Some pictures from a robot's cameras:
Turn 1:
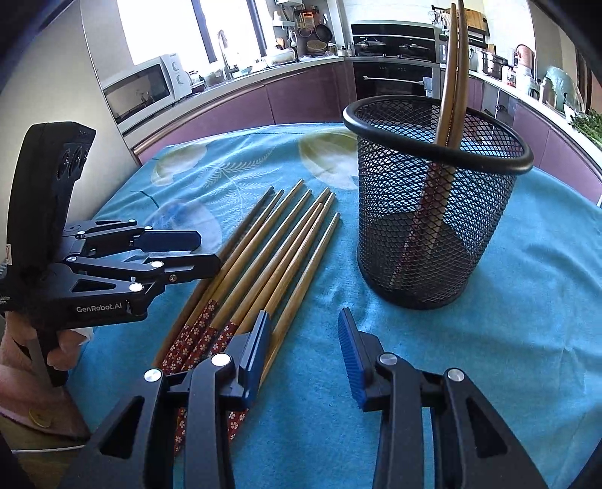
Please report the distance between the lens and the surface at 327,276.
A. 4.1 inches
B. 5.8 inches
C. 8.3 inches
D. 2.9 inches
B
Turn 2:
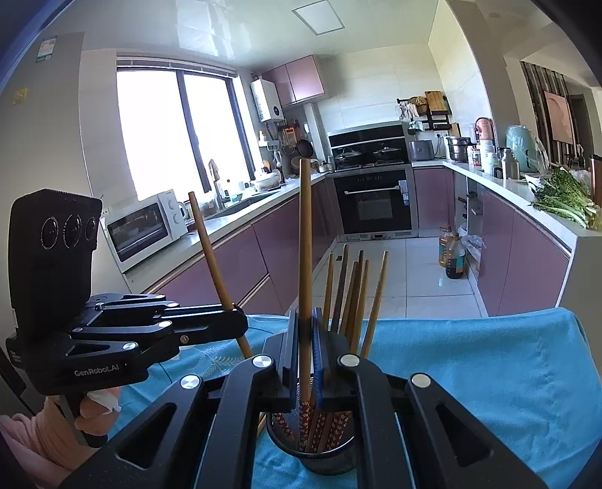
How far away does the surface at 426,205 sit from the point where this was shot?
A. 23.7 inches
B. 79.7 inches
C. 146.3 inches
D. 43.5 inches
B
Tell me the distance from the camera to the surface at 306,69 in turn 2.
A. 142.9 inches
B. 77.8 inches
B
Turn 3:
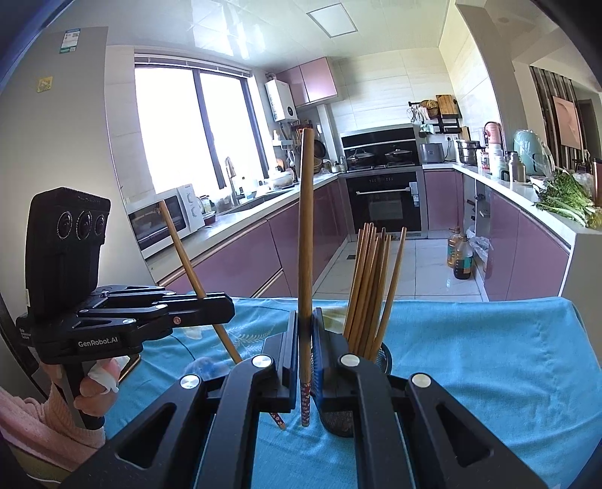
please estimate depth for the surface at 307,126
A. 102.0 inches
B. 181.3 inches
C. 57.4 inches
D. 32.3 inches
A
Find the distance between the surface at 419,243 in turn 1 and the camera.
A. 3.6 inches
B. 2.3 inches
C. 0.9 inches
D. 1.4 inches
A
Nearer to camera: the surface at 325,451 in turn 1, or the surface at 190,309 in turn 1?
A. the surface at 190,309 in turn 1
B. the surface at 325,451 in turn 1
B
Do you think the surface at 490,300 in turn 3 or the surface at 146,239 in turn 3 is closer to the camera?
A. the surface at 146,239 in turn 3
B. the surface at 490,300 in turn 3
A
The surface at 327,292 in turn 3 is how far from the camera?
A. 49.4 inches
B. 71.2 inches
B
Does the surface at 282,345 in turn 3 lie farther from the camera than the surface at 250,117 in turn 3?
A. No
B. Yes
A
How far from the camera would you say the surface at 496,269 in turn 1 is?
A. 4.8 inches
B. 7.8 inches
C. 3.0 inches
A
